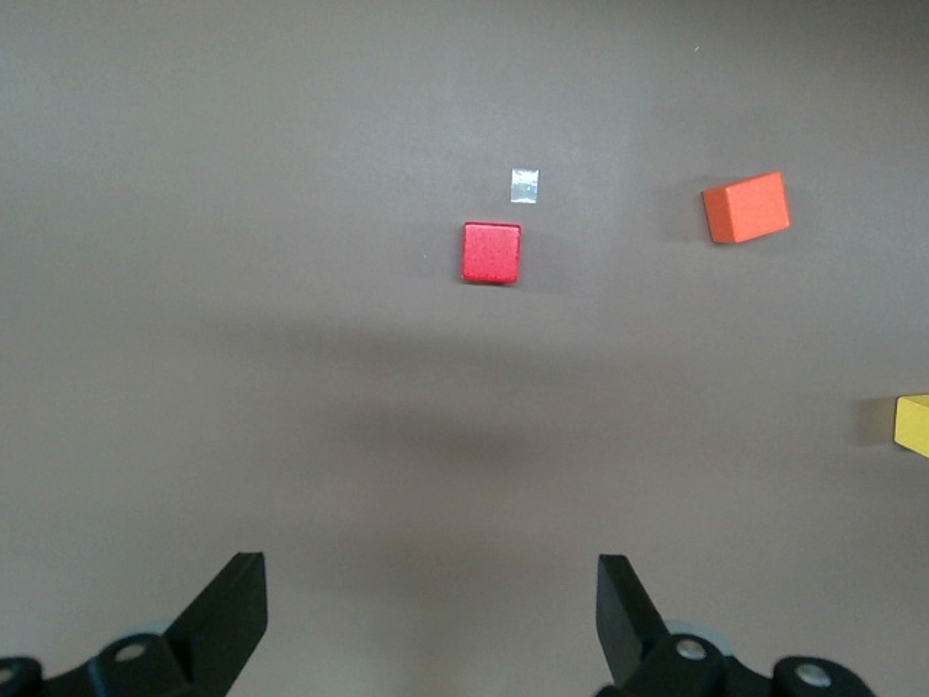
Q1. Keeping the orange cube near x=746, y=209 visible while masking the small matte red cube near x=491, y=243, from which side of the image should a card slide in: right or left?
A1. Left

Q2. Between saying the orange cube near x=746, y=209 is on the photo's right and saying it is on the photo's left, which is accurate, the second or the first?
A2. The first

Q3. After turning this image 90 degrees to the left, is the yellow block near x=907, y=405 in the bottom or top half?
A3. Top

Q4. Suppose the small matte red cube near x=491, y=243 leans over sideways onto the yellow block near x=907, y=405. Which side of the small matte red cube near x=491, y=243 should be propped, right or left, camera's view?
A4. Right

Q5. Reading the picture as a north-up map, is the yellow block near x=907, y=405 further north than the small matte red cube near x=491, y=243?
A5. No

